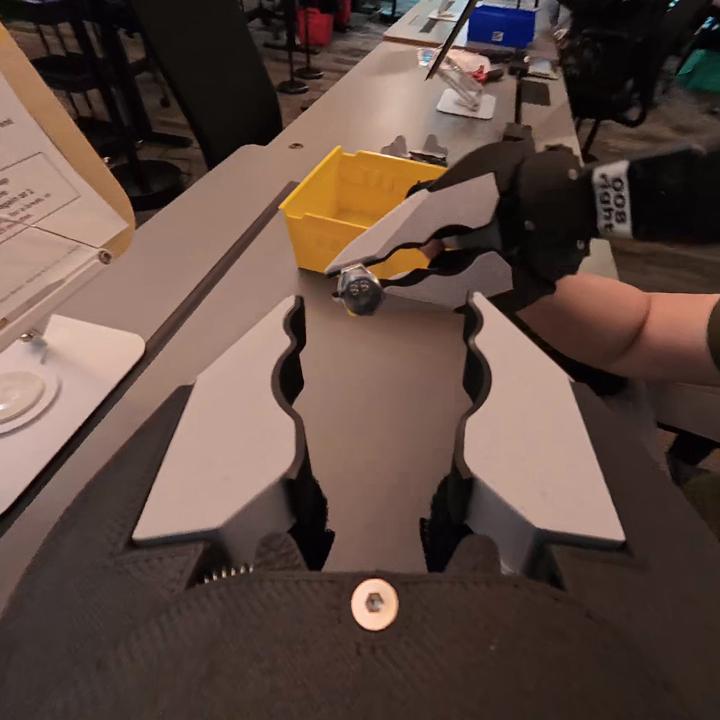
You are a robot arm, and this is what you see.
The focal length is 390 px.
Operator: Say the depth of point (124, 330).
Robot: Approx. 19.6 in
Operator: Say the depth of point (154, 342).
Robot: Approx. 19.3 in
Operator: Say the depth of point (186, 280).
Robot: Approx. 22.0 in
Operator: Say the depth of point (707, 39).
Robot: Approx. 128.4 in
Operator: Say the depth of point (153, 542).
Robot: Approx. 2.6 in
